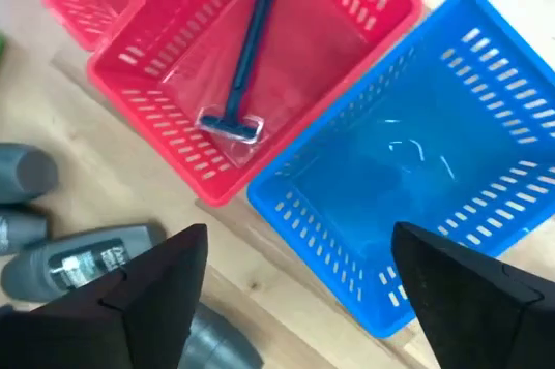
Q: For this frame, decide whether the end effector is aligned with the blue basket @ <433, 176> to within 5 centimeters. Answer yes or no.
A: No.
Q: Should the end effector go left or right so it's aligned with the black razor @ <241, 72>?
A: Left.
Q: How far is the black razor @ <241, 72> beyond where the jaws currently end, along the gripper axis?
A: 13.3 centimeters.
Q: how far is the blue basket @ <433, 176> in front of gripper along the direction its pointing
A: 11.5 centimeters.
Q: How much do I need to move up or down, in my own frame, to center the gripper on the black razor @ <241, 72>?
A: Up: 4.8 centimeters.
